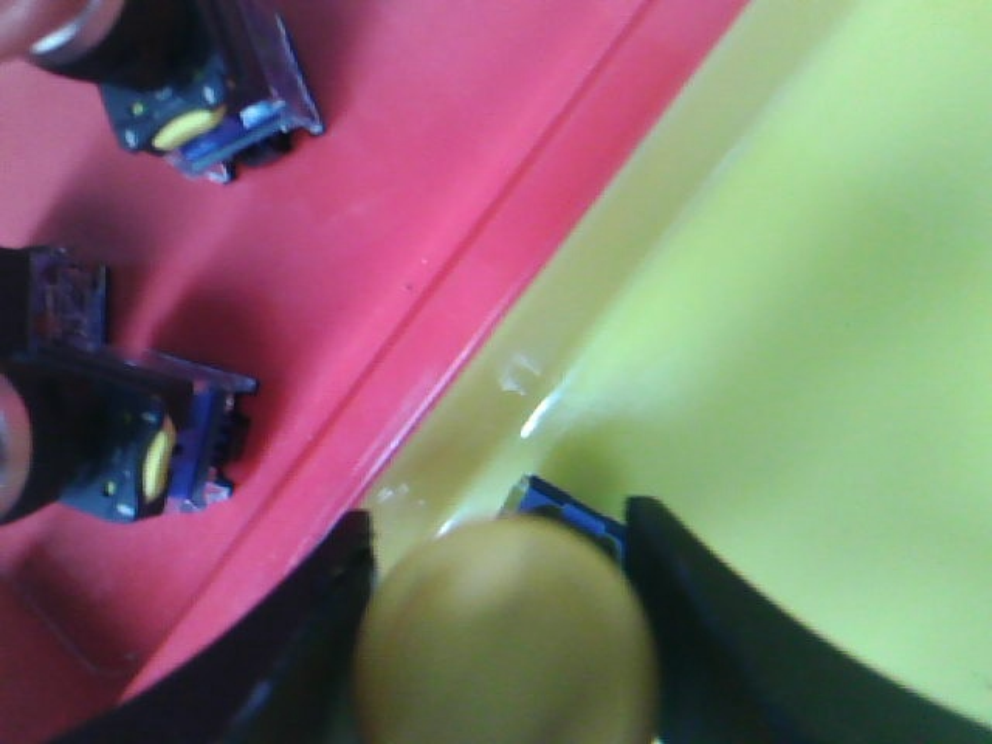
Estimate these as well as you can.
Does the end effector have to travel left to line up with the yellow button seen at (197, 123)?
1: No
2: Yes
2
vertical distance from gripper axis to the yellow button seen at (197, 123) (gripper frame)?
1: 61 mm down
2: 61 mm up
2
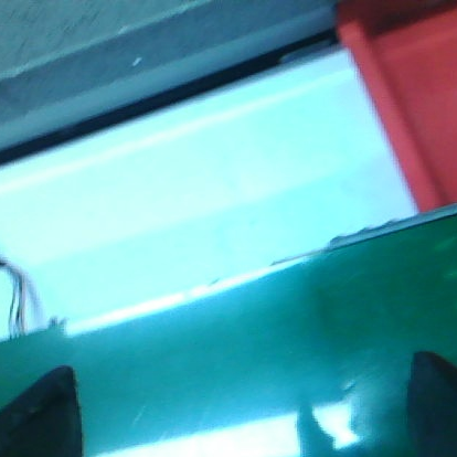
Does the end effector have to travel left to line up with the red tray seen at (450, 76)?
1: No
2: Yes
1
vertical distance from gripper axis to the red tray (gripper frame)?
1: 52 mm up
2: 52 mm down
1
